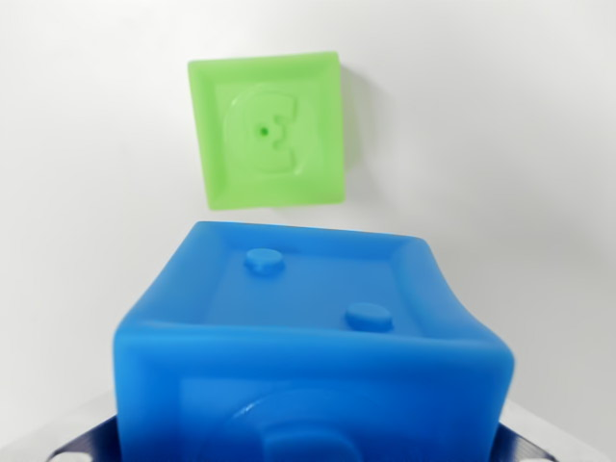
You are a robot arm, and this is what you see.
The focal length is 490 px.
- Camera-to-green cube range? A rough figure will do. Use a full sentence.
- The green cube has a depth from the camera of 19 cm.
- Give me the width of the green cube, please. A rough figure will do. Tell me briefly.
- The green cube is approximately 6 cm in width.
